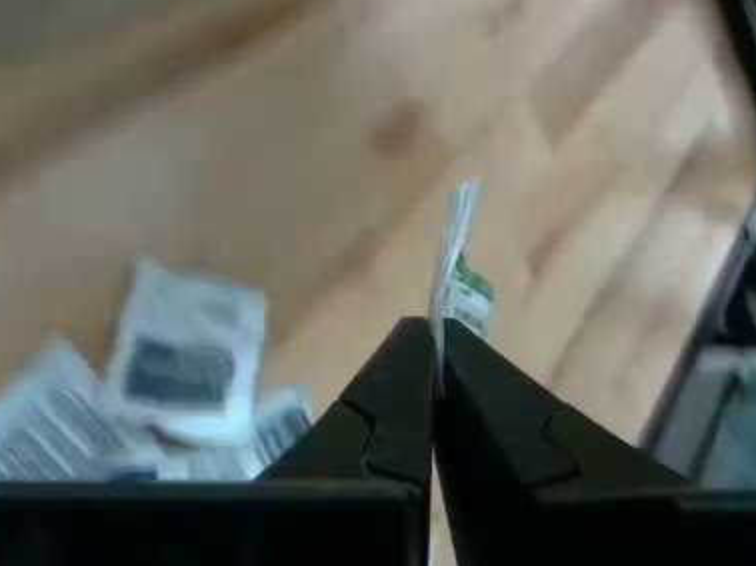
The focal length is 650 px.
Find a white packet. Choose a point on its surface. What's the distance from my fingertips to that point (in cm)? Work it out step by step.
Where the fingertips would meet: at (424, 350), depth: about 11.0 cm
White packet: at (181, 391), depth: about 21.6 cm
Ahead = object depth - fingertip depth = 21.6 - 11.0 = 10.6 cm
Right of the fingertips: about -7.2 cm
Down from the fingertips: about 3.2 cm
Total distance = sqrt(ahead^2 + right^2 + down^2) = sqrt(10.6^2 + (-7.2)^2 + 3.2^2) = 13.2 cm
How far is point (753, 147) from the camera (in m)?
0.57
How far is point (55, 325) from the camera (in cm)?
19.7
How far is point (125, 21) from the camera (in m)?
0.22
